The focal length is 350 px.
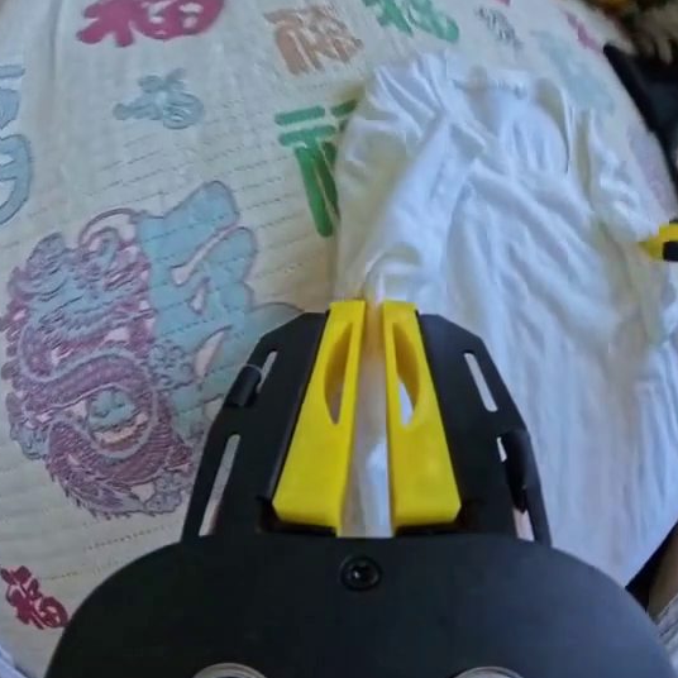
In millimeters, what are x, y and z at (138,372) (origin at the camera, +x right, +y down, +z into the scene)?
(-109, 20, 178)

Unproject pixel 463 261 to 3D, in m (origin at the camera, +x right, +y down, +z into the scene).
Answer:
(0.087, -0.053, 0.232)

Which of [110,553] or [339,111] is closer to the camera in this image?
[110,553]

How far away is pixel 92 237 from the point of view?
6.87 inches

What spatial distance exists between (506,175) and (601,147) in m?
0.203

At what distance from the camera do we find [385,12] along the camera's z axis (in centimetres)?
24.1

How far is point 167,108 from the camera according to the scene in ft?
0.626

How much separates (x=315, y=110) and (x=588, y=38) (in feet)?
2.013

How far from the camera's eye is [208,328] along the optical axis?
0.190m

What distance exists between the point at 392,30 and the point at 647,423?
1.556ft

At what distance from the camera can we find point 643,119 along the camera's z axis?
1.252ft

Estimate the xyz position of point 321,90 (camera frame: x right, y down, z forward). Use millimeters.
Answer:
(-16, -181, 219)

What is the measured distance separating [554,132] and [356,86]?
0.735ft

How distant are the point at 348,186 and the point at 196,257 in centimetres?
10.3

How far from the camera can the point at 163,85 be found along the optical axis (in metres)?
0.191

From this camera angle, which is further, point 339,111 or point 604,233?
point 604,233

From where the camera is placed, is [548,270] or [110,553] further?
[548,270]

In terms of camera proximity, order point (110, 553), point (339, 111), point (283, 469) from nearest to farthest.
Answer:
point (283, 469)
point (110, 553)
point (339, 111)

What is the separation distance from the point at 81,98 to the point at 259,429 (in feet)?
0.860

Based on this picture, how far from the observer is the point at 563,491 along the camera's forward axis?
244 mm

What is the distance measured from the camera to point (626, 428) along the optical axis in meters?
0.273

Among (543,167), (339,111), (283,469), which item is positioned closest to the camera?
(283,469)

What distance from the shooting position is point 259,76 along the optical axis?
21.0 centimetres
